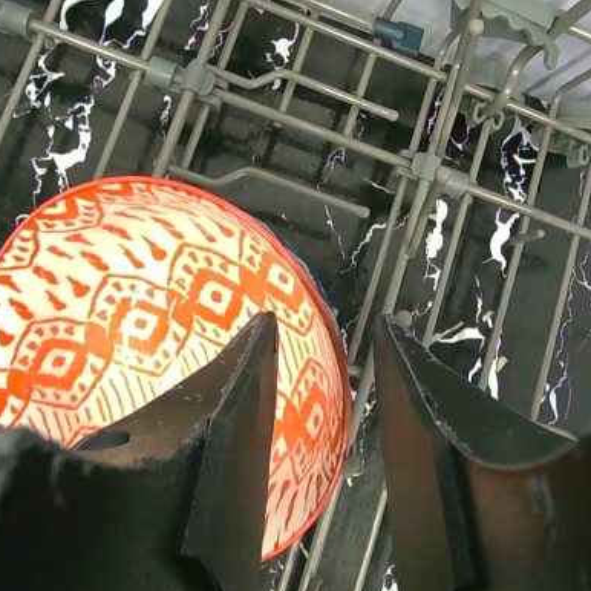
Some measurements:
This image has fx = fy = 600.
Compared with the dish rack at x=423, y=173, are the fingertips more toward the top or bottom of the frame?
The fingertips are closer to the bottom edge than the dish rack at x=423, y=173.

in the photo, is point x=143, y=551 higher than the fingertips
No.

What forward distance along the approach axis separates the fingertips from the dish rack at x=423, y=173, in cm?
10.1 cm along the approach axis.

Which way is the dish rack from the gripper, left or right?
Pretty sure it's right.

